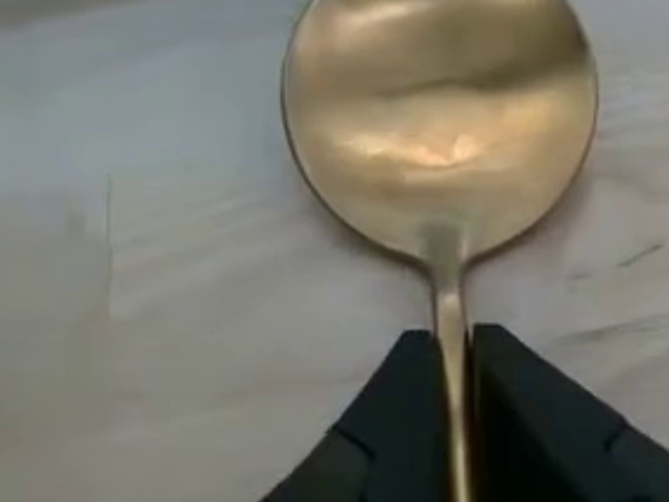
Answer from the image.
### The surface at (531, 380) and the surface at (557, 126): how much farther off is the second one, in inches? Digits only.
1.1

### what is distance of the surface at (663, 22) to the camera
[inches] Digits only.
4.9

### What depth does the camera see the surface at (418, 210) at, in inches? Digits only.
4.5

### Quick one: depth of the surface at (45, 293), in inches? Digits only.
4.8

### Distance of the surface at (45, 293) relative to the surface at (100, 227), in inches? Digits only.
0.5

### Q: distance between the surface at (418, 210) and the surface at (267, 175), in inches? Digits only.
1.0

